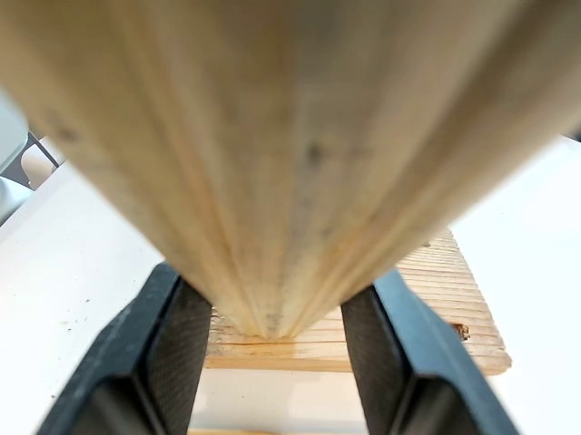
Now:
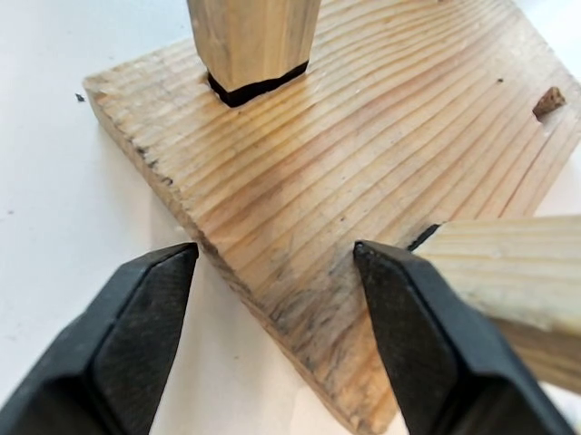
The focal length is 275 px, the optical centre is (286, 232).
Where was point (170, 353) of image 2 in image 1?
on the gripper
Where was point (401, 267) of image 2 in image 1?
on the gripper
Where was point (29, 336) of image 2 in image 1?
out of view
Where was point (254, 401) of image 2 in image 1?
out of view
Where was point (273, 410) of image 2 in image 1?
out of view
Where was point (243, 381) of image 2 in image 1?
out of view
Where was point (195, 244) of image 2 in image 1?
on the gripper
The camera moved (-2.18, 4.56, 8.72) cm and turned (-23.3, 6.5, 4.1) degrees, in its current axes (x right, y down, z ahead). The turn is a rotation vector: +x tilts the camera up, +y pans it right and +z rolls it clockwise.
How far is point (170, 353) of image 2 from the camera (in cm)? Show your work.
Same point in image 1: it moves with the camera, so can't triangulate
Depth by eye ≈ 7.9 cm
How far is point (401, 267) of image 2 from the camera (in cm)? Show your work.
Same point in image 1: it moves with the camera, so can't triangulate
Depth by eye ≈ 6.9 cm
